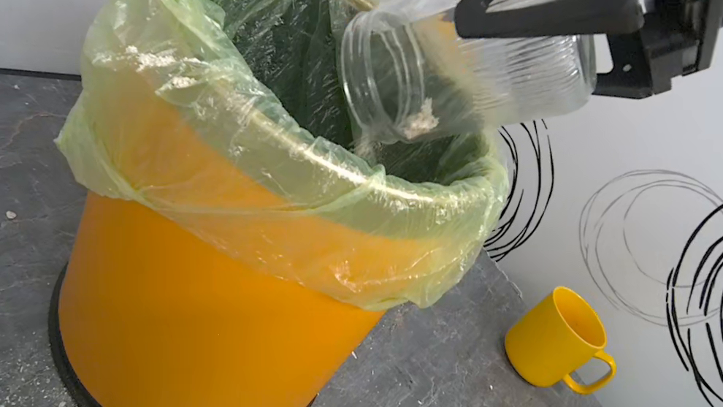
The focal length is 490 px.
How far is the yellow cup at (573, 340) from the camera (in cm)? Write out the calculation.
True size ~ 11.3 cm
Edge pixels: (527, 381), (599, 319)
Apparent size = sqrt((599 - 527)**2 + (381 - 319)**2) = 95 px
Depth = focal length * true size / apparent size = 490 * 11.3 / 95 = 58.3 cm
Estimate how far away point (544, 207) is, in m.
0.757
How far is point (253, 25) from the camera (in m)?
0.351
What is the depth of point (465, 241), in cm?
25.6
